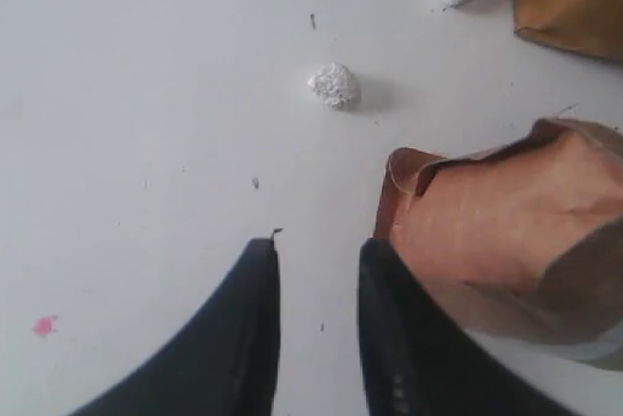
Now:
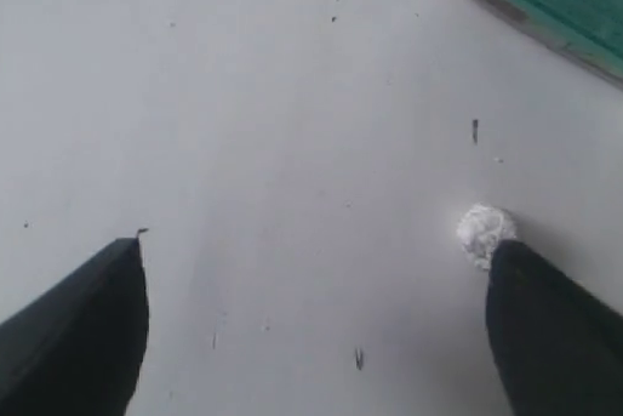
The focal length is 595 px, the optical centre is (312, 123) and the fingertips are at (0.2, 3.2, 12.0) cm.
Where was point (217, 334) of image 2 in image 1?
[146, 179]
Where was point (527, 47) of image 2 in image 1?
out of view
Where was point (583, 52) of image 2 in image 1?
out of view
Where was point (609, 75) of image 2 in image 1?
out of view
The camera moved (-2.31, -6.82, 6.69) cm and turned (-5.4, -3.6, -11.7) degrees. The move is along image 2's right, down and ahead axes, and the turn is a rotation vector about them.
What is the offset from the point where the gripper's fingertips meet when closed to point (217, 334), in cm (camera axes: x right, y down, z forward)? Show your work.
In image 1: (146, 179)
Lens distortion: small
Without the rotation = (146, 179) rotated by (5.4, 3.6, 11.7) degrees = (184, 92)
Shift in y = 92 - 334 = -242 px
Pixels from centre = 92 - 123 = -31 px
Depth = (focal length * move down - pixels from centre * move ahead) / shift = (595 * (-6.82) - (-31) * 6.69) / (-242) = (-4057.9 - (-207.39)) / (-242) = -3850.51 / (-242) = 15.9 cm
Right of the camera = (x - centre x) * depth / focal length = (217 - 312) * 15.9 / 595 = -2.5 cm
Down from the camera = (y - centre y) * depth / focal length = (334 - 123) * 15.9 / 595 = 5.6 cm
From the fingertips = (right, down, depth) - fingertips = (-2.5, 5.6, 15.9) - (0.2, 3.2, 12.0) = (-2.7, 2.4, 3.9) cm
Would closing now pinch that exact spot? no
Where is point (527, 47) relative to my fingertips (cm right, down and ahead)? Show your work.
In image 1: out of view, so can't triangulate
Depth by eye ~ 19.5 cm
Right of the camera = (x - centre x) * depth / focal length = (527 - 312) * 19.5 / 595 = 7.0 cm
Down from the camera = (y - centre y) * depth / focal length = (47 - 123) * 19.5 / 595 = -2.5 cm
From the fingertips = (right, down, depth) - fingertips = (7.0, -2.5, 19.5) - (0.2, 3.2, 12.0) = (6.8, -5.7, 7.5) cm
Would closing now pinch that exact spot? no
